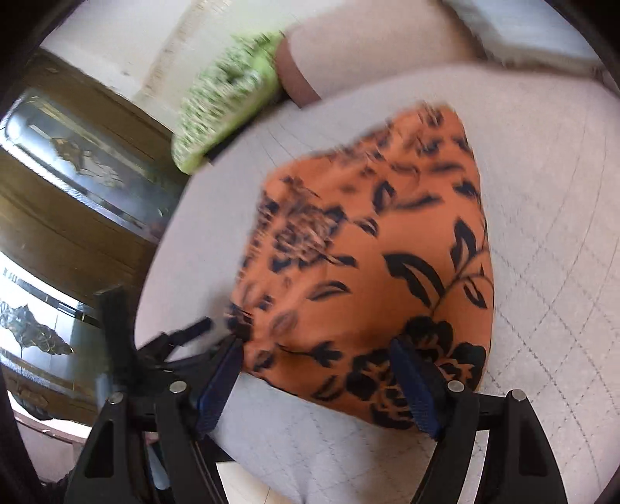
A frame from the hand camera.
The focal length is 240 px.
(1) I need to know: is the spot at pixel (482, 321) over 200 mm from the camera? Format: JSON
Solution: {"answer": false}
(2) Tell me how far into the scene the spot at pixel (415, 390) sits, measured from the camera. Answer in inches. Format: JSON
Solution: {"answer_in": 3.1}
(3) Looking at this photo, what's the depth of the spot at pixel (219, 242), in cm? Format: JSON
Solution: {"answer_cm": 41.4}
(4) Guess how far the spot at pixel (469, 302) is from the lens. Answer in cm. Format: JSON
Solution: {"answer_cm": 11.3}
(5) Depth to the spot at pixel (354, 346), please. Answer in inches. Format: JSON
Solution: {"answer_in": 5.6}
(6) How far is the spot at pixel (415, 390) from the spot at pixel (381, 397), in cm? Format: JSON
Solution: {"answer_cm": 5.3}
